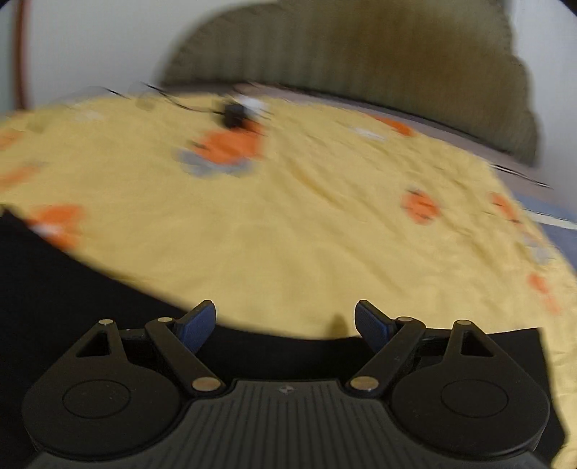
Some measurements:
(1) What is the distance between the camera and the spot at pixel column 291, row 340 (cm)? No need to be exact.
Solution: 15 centimetres.
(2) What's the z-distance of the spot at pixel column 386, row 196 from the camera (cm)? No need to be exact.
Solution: 30 centimetres.
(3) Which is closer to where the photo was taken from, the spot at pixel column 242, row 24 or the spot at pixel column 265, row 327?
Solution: The spot at pixel column 265, row 327.
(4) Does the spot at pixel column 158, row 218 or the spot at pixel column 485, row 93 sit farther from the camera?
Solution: The spot at pixel column 485, row 93.
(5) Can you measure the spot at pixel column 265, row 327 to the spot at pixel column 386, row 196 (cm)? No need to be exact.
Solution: 22 centimetres.
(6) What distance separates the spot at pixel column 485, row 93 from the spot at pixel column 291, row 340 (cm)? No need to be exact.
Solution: 143 centimetres.
